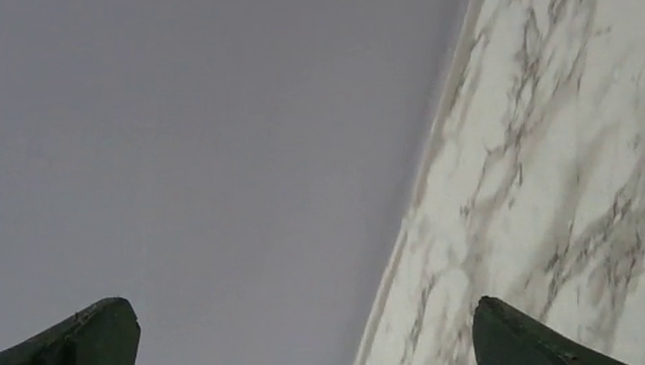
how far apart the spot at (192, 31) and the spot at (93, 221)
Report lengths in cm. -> 18.9 cm.
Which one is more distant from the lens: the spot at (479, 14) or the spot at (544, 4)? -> The spot at (479, 14).
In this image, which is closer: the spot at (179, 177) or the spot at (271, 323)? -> The spot at (179, 177).
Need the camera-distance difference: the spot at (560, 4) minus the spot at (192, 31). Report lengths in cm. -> -10.4 cm.
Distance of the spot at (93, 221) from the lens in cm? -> 51.9 cm.
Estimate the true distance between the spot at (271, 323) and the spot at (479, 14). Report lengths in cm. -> 35.7 cm.
